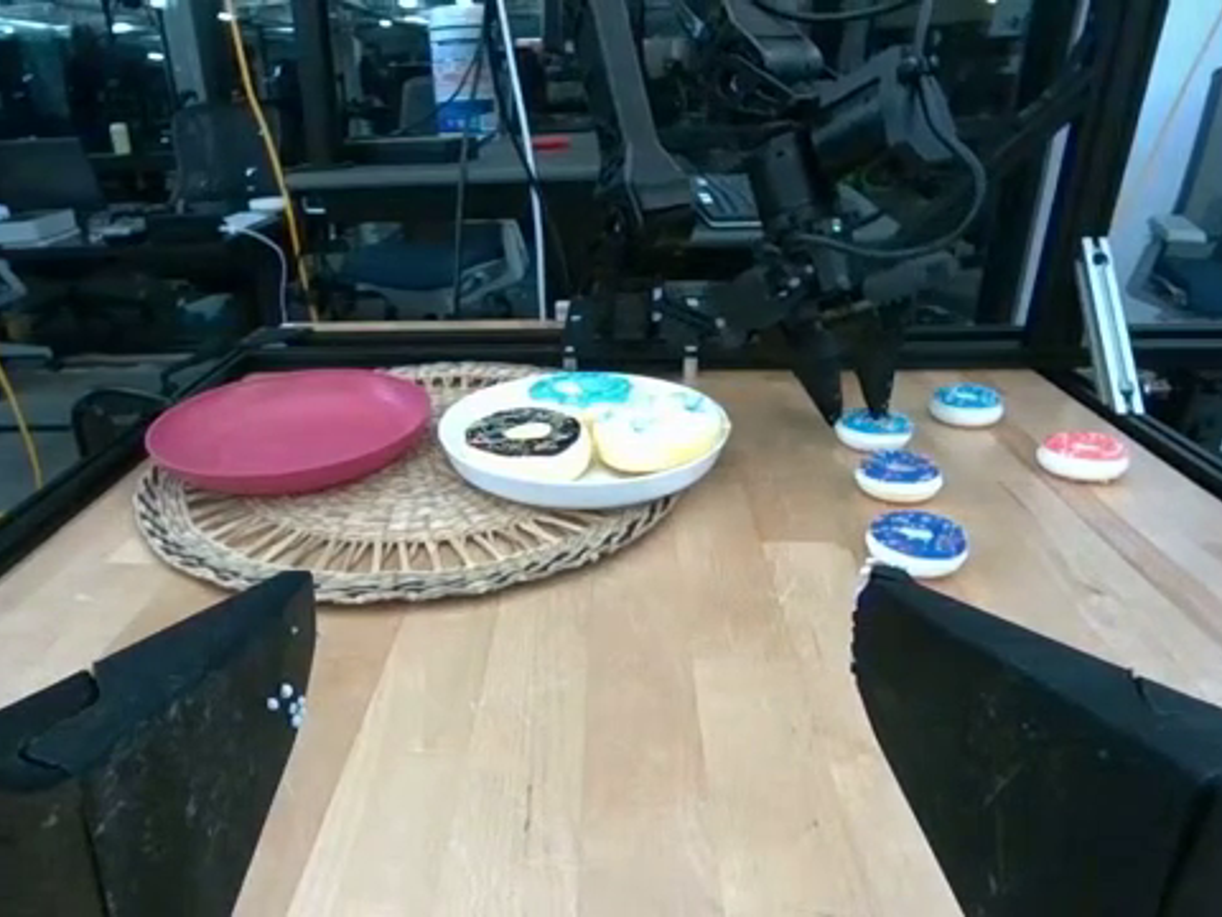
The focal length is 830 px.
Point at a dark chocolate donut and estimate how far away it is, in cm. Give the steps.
Position in the image: (487, 434)
Endpoints: (467, 433), (581, 433)
Size in the image = 581 − 467 = 114 px
Actual size ≈ 7.4 cm
Distance from the camera = focal length × actual size ÷ size in the image = 830 × 7.4 ÷ 114 = 53.9 cm
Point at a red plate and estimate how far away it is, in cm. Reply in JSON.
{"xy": [288, 431], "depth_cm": 61.2}
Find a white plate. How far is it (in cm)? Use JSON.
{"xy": [604, 487], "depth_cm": 47.7}
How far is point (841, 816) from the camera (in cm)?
29.1
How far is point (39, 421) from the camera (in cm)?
216.3
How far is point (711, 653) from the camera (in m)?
0.377
